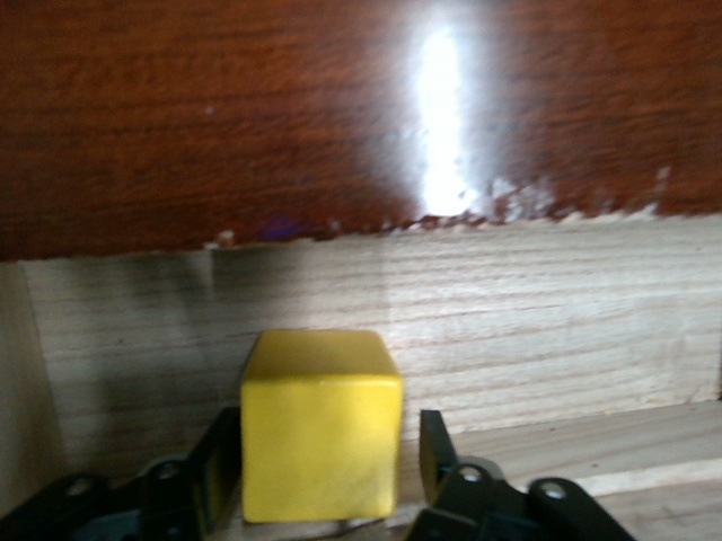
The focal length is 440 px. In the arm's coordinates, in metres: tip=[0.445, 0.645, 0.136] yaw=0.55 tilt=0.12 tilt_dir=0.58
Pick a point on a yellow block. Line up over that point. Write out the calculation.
Yellow block: at (322, 391)
Where the gripper would land: (335, 431)
Offset right in the image ~ -0.005 m
Offset up in the image ~ 0.028 m
Image right, in the arm's axes = (cos(yaw), sin(yaw)) = (cos(0.55), sin(0.55)) = (0.853, 0.523)
Image up, in the arm's axes = (-sin(yaw), cos(yaw)) = (-0.523, 0.853)
Move = offset right * image right + offset up * image up = -0.005 * (0.853, 0.523) + 0.028 * (-0.523, 0.853) = (-0.019, 0.021) m
New position = tip + move = (0.445, 0.645) + (-0.019, 0.021) = (0.426, 0.666) m
Length of the move = sqrt((-0.019)**2 + 0.021**2) = 0.028 m
Lined up before moving (within 0.02 m)? 0.028 >= 0.02, so no
